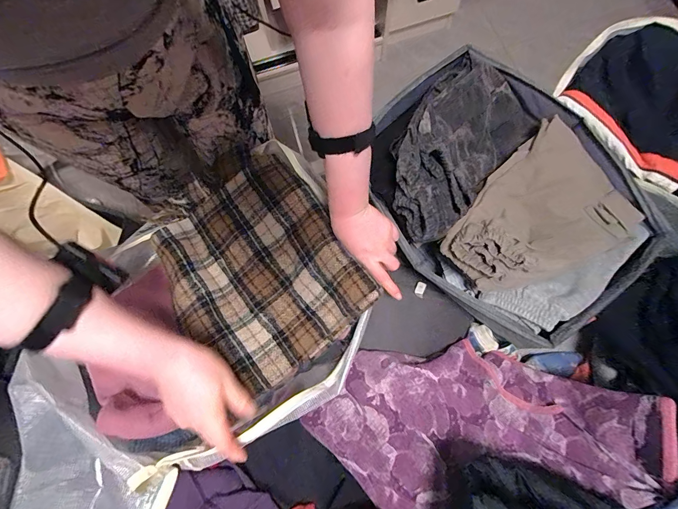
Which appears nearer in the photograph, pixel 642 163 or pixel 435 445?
pixel 435 445

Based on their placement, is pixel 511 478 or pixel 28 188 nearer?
pixel 511 478

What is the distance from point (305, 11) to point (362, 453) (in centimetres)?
56.5

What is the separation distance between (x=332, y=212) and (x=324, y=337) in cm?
19.6

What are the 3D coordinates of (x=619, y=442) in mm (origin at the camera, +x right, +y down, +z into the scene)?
(371, 248, 445)

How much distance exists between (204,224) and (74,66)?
10.87 inches

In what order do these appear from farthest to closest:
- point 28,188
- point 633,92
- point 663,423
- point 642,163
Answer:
point 28,188 > point 633,92 > point 642,163 > point 663,423

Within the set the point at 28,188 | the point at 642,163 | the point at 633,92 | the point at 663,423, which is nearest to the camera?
the point at 663,423

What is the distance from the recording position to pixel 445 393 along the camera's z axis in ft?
1.752

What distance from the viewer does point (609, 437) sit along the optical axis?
0.453 meters

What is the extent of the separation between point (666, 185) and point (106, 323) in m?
0.824

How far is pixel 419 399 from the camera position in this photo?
1.702 feet

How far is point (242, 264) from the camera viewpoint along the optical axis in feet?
1.798

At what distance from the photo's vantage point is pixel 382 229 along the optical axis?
49.5 cm

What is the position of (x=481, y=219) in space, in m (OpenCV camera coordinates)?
(0.219, -0.054, 0.514)

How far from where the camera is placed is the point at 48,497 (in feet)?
1.477

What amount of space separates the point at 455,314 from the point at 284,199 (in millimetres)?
369

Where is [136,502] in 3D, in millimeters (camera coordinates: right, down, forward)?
(-279, 340, 479)

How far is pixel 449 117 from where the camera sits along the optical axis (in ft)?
1.775

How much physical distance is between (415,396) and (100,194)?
1400 millimetres

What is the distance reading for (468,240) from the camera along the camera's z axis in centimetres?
49.7

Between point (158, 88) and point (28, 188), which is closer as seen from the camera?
point (158, 88)

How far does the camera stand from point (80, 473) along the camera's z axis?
0.476 metres
